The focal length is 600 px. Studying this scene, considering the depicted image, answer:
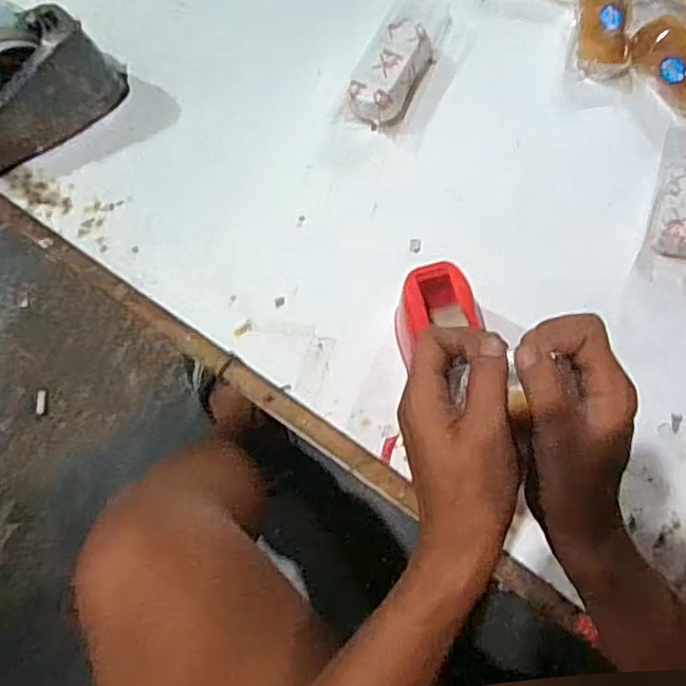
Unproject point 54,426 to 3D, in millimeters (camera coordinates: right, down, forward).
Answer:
(-392, 107, 947)

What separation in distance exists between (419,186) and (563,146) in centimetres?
19.6

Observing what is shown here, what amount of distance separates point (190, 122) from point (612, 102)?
1.766ft

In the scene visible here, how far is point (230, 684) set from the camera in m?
0.394

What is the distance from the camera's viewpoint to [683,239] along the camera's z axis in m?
0.595

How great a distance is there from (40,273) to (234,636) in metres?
0.747

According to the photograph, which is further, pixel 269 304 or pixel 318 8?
pixel 318 8

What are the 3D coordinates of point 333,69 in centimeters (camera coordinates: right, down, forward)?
(-1.3, -35.1, 74.4)

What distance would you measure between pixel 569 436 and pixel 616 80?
0.599 meters

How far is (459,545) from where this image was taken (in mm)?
327

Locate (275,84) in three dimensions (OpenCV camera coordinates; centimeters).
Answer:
(-8.6, -33.1, 75.5)

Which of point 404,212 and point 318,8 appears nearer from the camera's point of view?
point 404,212

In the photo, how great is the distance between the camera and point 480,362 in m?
0.331

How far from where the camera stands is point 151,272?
2.292 feet

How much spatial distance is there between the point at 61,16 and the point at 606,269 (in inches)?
26.59

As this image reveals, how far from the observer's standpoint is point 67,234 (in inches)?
28.27

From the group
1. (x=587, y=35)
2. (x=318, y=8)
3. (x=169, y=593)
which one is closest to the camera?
(x=169, y=593)

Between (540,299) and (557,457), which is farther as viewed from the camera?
(540,299)

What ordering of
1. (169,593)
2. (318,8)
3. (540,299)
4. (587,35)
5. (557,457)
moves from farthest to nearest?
(318,8) > (587,35) > (540,299) > (169,593) > (557,457)

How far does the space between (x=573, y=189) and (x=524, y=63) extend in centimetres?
20.2

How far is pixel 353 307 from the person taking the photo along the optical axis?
66.1 centimetres

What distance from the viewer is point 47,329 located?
0.986 m

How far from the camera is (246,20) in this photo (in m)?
0.793
